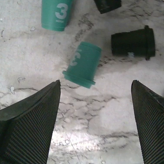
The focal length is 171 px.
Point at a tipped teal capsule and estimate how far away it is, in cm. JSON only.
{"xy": [83, 64], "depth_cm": 16.8}
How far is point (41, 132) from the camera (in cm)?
10.1
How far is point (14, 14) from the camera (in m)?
0.19
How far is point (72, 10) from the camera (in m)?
0.19
